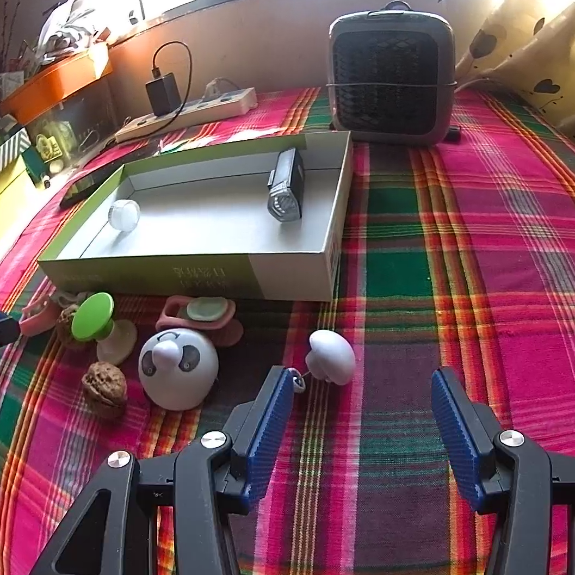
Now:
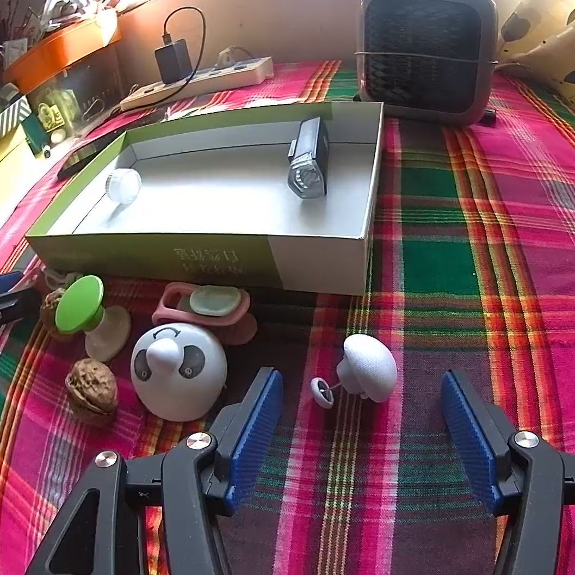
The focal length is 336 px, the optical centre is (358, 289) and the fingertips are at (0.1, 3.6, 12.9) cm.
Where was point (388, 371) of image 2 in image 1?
[346, 358]
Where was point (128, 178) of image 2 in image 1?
[128, 208]
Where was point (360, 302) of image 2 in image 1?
[328, 306]
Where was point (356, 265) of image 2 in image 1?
[324, 276]
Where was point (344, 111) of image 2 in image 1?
[316, 141]
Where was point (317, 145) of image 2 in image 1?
[292, 174]
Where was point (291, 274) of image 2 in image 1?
[270, 286]
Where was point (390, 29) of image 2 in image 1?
[357, 60]
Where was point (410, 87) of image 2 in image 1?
[377, 113]
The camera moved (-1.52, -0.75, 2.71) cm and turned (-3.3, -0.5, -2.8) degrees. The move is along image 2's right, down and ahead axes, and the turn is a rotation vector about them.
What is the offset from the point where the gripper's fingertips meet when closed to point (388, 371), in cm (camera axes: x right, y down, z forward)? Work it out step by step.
Match in image 1: (346, 358)
Lens distortion: small
Without the rotation = (346, 358) rotated by (3.3, 0.5, 2.8) degrees = (346, 337)
Disparity in x = 346 − 388 = -42 px
Pixels from centre = 346 − 358 = -12 px
Depth = (focal length × move right − pixels from centre × move ahead) ÷ disparity = (336 × (-1.52) − (-12) × 2.71) ÷ (-42) = (-510.72 − (-32.52)) ÷ (-42) = -478.2 ÷ (-42) = 11.4 cm
Right of the camera = (x − centre x) × depth ÷ focal length = (388 − 358) × 11.4 ÷ 336 = 1.0 cm
Down from the camera = (y − centre y) × depth ÷ focal length = (371 − 289) × 11.4 ÷ 336 = 2.8 cm
From the fingertips = (right, down, depth) − fingertips = (1.0, 2.8, 11.4) − (0.1, 3.6, 12.9) = (0.9, -0.8, -1.5) cm
Between the fingers? maybe
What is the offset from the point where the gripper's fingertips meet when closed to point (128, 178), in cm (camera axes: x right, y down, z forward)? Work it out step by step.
Match in image 1: (128, 208)
Lens distortion: too large to triangulate
Depth by eye ≈ 19.9 cm
Right of the camera ≈ -17.4 cm
Down from the camera ≈ -8.4 cm
From the fingertips = (right, down, depth) − fingertips = (-17.4, -8.4, 19.9) − (0.1, 3.6, 12.9) = (-17.5, -12.0, 7.0) cm
Between the fingers? no
